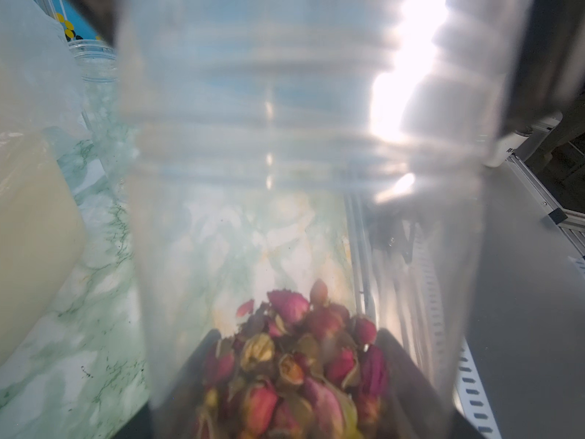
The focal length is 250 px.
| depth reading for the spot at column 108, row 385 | 235 mm |
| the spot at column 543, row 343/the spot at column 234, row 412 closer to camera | the spot at column 234, row 412 |
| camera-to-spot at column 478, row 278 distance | 428 mm |
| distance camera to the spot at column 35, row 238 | 206 mm |
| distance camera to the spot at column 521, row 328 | 388 mm |
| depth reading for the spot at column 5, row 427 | 206 mm |
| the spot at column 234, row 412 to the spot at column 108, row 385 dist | 144 mm |
